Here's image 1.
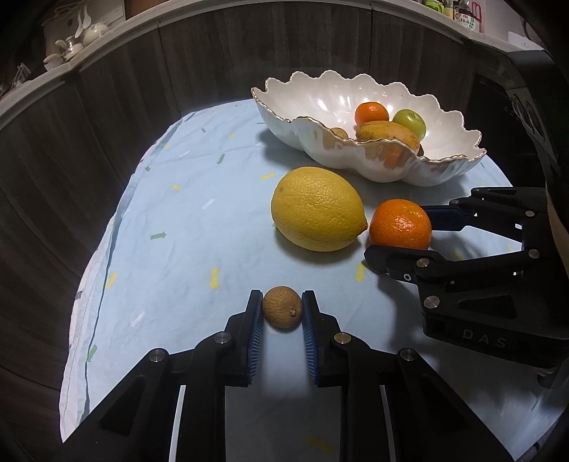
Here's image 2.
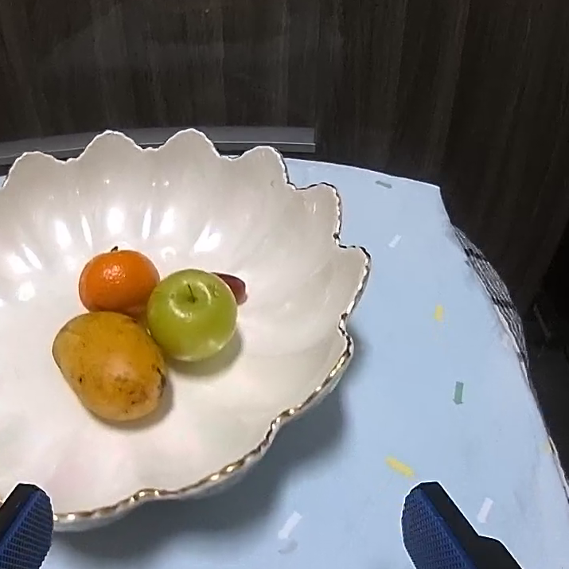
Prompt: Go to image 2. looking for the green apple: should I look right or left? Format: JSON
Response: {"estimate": "left"}

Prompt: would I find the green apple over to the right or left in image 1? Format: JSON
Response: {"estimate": "right"}

